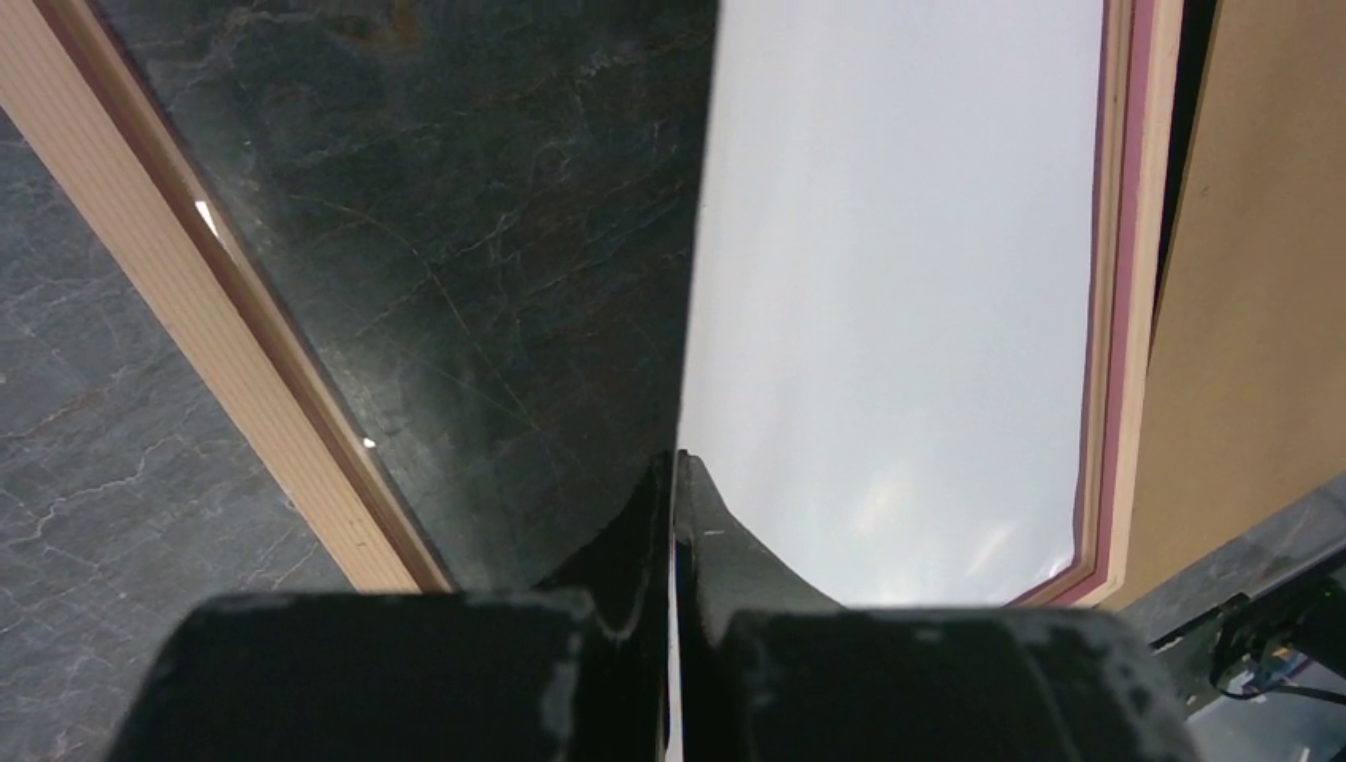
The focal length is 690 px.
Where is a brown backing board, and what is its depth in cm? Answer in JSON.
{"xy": [76, 103], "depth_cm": 13.8}
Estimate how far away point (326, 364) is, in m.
0.193
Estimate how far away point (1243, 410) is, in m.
0.399
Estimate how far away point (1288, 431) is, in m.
0.442
